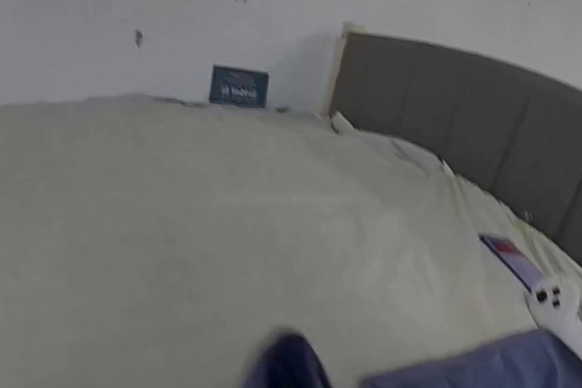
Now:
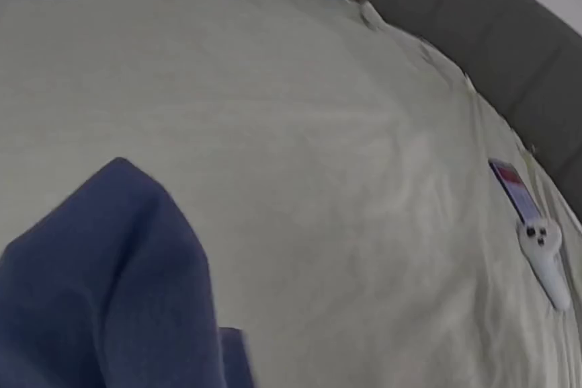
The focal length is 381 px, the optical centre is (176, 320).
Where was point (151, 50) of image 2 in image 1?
[93, 153]
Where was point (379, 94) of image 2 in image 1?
[343, 182]
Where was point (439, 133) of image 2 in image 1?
[415, 212]
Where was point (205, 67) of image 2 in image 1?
[144, 165]
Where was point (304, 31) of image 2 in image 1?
[266, 138]
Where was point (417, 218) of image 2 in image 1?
[392, 295]
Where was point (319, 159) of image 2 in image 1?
[258, 239]
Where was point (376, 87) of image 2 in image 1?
[339, 177]
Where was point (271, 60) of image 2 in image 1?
[220, 158]
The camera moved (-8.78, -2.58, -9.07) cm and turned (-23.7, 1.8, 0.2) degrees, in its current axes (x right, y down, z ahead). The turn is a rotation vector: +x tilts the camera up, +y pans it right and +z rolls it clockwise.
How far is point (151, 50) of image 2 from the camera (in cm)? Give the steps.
Match in image 1: (93, 153)
Lens distortion: too large to triangulate
Depth by eye ~ 41.9 cm
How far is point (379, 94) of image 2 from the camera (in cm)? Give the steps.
Match in image 1: (343, 182)
Lens distortion: too large to triangulate
Depth by eye ~ 44.8 cm
